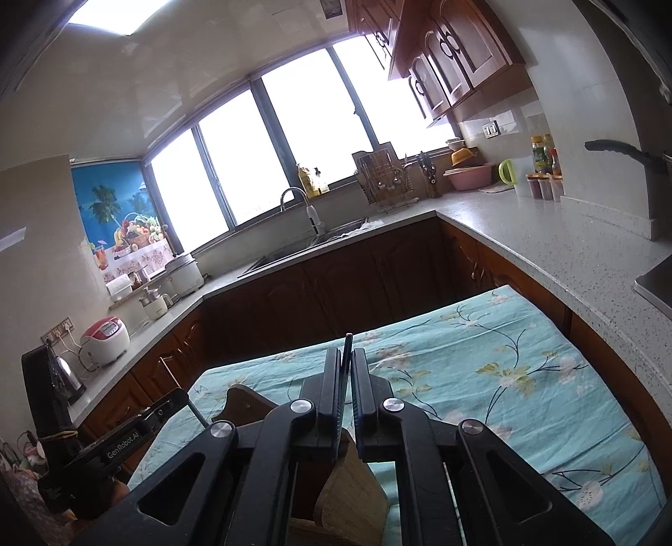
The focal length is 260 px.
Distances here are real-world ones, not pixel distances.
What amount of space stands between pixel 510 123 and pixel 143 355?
2.111 m

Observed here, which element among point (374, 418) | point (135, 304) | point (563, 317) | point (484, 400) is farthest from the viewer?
point (135, 304)

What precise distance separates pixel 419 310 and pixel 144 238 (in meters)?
2.228

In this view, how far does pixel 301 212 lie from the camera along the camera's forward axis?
1761 millimetres

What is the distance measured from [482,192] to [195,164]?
2.203 meters

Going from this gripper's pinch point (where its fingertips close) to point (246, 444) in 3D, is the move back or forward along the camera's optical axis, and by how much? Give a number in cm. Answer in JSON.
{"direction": "back", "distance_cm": 6.7}

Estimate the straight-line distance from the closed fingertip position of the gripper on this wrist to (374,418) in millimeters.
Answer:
58

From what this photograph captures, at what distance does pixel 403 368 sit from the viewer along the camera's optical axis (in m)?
0.376

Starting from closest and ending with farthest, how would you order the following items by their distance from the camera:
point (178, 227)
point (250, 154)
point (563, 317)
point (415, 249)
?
point (563, 317) < point (415, 249) < point (250, 154) < point (178, 227)

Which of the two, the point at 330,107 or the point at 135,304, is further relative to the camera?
the point at 330,107

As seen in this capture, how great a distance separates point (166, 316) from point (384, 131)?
1958 millimetres

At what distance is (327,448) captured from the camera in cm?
6.6

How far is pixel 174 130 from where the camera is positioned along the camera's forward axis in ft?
5.438

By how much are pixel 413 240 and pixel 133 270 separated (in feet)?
6.675

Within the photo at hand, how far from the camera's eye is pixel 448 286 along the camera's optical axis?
4.127 feet

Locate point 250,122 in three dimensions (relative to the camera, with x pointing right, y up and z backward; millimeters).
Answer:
(-724, 1328, -1673)

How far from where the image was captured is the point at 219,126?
5.555 ft

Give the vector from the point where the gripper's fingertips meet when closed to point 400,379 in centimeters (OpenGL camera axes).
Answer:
(8.6, -9.7, -22.9)

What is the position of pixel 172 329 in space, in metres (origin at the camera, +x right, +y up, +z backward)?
(-0.897, -0.216, -1.157)

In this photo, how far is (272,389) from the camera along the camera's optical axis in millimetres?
444

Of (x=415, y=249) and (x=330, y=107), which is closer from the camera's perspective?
(x=415, y=249)

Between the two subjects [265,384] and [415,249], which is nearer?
[265,384]

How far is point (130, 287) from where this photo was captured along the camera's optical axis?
4.577 feet

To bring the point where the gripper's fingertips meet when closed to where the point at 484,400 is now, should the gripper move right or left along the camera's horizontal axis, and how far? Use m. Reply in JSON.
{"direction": "right", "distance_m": 0.176}

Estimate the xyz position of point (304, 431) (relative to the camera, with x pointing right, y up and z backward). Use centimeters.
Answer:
(-1.1, -4.4, -7.1)

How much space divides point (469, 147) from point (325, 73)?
120.7cm

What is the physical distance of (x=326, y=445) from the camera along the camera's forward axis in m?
0.066
